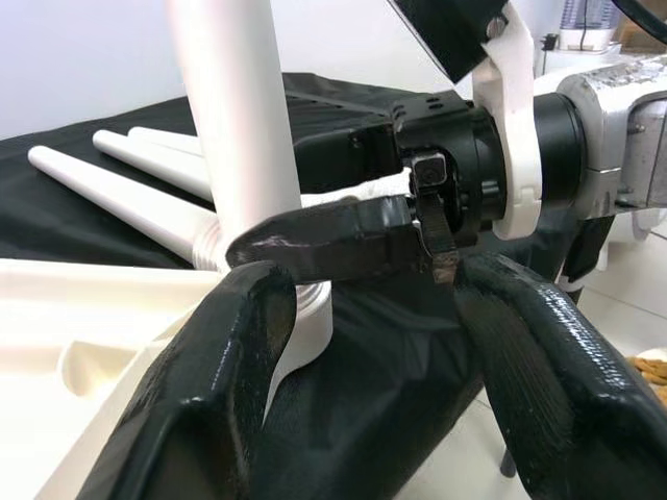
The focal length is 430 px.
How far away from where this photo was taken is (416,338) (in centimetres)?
23.0

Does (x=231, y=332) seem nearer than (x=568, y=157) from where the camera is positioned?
Yes

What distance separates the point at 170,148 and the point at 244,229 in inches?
11.39

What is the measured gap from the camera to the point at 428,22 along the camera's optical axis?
123 millimetres

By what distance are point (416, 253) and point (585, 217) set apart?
7.9 cm

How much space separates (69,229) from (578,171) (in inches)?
12.88

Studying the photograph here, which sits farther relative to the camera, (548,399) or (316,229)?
(316,229)

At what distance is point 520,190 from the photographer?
14.6 centimetres

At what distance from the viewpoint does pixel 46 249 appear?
295 mm

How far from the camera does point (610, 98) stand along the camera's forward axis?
14.3 centimetres

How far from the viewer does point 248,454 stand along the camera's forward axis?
0.226 ft

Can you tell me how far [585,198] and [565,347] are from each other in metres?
0.124

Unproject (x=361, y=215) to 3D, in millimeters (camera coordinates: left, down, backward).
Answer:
(-6, -11, -135)

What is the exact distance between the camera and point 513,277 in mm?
77

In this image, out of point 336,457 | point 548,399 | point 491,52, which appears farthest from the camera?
point 336,457

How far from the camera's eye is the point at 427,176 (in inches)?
5.73

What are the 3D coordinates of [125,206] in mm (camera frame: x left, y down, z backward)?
(143, -28, -283)
